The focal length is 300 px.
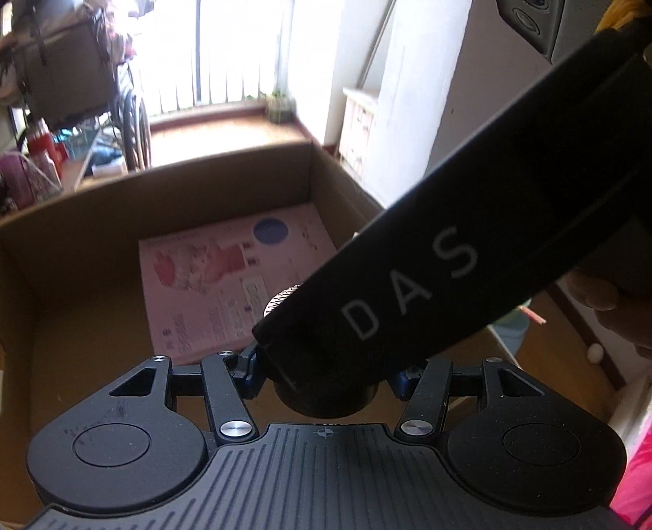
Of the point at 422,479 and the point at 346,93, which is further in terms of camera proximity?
the point at 346,93

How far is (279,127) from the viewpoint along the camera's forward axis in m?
1.798

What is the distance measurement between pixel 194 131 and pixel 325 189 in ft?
5.881

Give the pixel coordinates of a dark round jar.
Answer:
(326, 401)

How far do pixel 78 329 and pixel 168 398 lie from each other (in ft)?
0.756

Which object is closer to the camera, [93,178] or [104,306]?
[104,306]

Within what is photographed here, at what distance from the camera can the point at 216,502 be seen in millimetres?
39

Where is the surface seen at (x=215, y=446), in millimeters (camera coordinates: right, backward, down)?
(-26, -60, 42)

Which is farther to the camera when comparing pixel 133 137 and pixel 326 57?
pixel 326 57

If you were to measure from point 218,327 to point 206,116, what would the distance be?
1.968 m

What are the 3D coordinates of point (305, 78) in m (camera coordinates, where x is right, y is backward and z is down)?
(-0.113, -1.533, -1.090)

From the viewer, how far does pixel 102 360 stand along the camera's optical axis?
0.198 metres

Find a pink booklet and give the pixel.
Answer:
(228,277)

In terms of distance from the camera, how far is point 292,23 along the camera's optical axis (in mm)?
1427

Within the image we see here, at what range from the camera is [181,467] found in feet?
0.151

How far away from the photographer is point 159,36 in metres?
1.219

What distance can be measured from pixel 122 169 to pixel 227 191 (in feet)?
4.987

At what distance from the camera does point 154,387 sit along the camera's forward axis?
0.243 ft

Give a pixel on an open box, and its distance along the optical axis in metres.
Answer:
[81, 228], 0.216 metres

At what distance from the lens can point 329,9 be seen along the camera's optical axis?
107.7 cm
